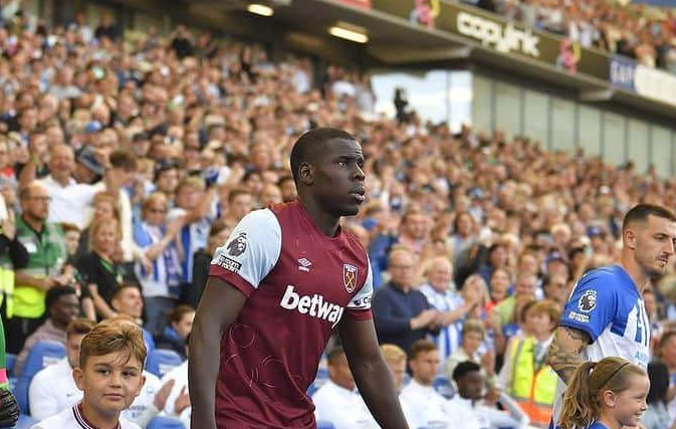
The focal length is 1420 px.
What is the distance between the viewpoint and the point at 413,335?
12092 millimetres

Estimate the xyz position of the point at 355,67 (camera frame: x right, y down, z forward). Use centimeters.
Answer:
(38, -333, 3242)

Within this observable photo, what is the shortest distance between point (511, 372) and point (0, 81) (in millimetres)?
6983

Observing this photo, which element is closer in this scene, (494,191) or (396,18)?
(494,191)

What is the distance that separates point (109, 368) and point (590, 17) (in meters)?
32.9

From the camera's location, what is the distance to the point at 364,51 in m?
32.7

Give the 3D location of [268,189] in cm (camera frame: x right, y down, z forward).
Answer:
(-68, -24, 1381)

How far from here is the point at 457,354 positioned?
12.5m

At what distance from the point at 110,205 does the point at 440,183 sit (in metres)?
11.8

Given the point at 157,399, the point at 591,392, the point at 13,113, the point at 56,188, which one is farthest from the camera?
the point at 13,113

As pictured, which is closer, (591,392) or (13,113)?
(591,392)

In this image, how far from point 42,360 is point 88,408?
143 inches

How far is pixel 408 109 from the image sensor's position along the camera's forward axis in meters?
32.0

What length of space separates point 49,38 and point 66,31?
1102mm

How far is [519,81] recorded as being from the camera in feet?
115

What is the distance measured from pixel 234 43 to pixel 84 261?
1927 centimetres

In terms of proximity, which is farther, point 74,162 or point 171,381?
point 74,162

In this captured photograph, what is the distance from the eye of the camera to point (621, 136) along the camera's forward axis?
3850 centimetres

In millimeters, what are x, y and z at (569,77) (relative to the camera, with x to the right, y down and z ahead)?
(5605, -3312, 34915)

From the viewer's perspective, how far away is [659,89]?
37.2 meters

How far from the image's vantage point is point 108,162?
11.9 metres

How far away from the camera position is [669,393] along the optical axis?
514 inches

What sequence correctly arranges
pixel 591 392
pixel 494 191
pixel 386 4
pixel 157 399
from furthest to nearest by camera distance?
pixel 386 4 → pixel 494 191 → pixel 157 399 → pixel 591 392
